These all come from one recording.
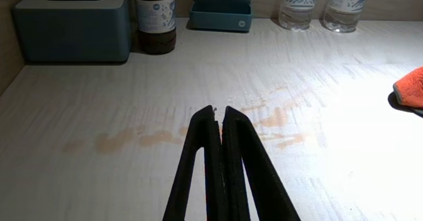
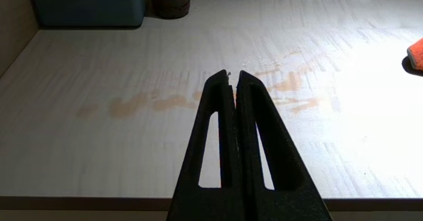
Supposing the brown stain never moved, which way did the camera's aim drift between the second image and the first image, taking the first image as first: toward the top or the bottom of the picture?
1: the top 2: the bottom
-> 2
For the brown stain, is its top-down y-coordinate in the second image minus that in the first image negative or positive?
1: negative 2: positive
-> 1
